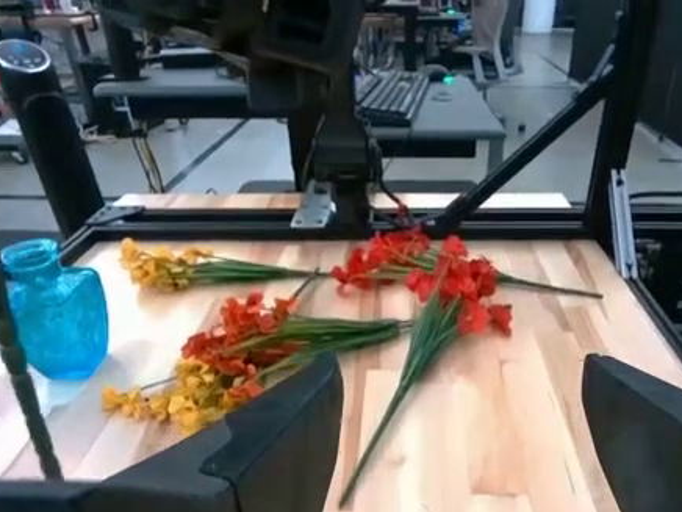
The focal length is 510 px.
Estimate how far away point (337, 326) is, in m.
0.514
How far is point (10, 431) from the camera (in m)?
0.425
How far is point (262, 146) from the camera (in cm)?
370.4
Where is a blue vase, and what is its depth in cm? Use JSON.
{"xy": [55, 292], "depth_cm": 43.9}
